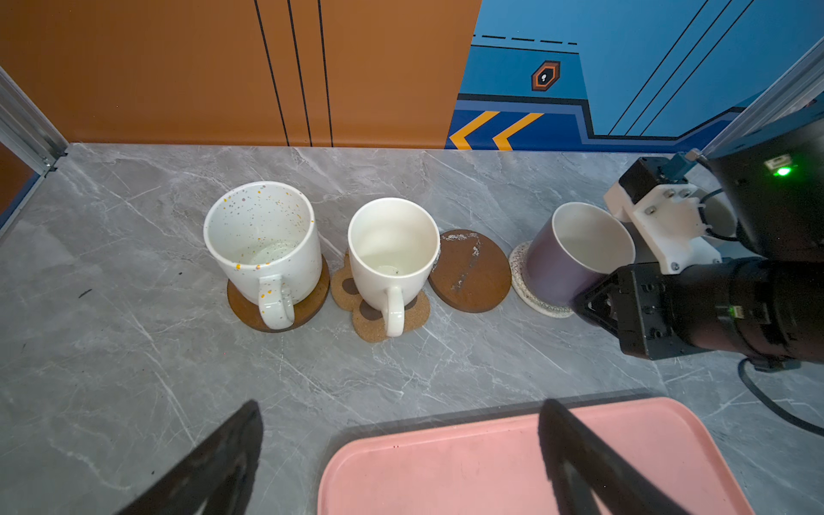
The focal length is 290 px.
**How far does the camera sit from the plain white cup at [393, 231]? Use meters.**
0.302 metres

**hand lined up w/ the plain white cup at [393, 231] to within 0.014 metres?**
No

